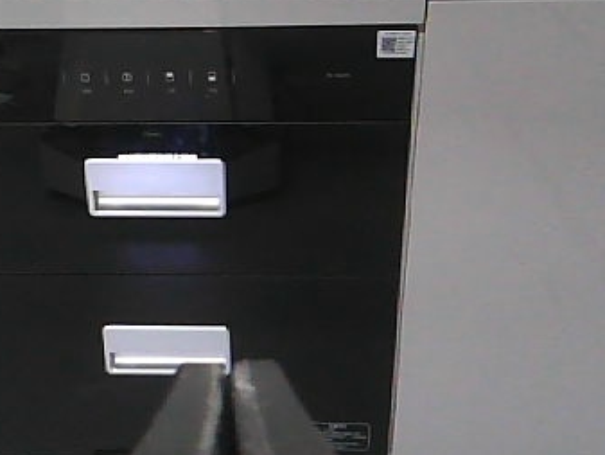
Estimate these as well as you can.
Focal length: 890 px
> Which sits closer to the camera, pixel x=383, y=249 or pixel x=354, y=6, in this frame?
pixel x=354, y=6
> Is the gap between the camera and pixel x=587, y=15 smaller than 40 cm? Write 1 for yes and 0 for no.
0
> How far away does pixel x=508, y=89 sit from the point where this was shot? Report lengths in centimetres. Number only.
98.3
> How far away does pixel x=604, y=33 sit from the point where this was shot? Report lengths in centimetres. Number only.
95.2
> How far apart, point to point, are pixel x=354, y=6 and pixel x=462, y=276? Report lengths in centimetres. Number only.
36.0
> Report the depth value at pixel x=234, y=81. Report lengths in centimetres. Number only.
98.1
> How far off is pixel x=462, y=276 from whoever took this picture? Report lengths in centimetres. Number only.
110.3
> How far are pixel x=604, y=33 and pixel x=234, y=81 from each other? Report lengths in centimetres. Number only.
38.8
